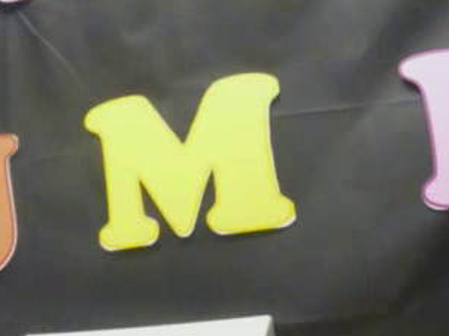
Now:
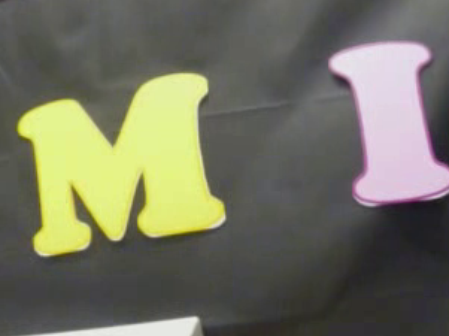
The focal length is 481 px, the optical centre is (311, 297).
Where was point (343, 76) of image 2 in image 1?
[413, 81]
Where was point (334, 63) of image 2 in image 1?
[404, 68]
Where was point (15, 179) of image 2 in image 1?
[81, 174]
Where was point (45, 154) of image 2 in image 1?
[112, 149]
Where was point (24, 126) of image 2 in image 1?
[91, 120]
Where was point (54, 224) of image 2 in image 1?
[121, 219]
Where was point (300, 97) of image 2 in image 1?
[371, 101]
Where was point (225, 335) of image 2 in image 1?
[293, 334]
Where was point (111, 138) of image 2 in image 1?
[180, 135]
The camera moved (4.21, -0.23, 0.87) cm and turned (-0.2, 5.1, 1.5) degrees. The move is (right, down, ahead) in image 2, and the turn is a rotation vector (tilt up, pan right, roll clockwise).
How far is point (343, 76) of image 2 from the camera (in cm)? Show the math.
Match in image 1: (413, 81)
Lens distortion: too large to triangulate
Estimated depth ≈ 71.0 cm
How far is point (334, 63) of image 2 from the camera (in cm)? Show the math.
Match in image 1: (404, 68)
Lens distortion: too large to triangulate
Estimated depth ≈ 69.8 cm
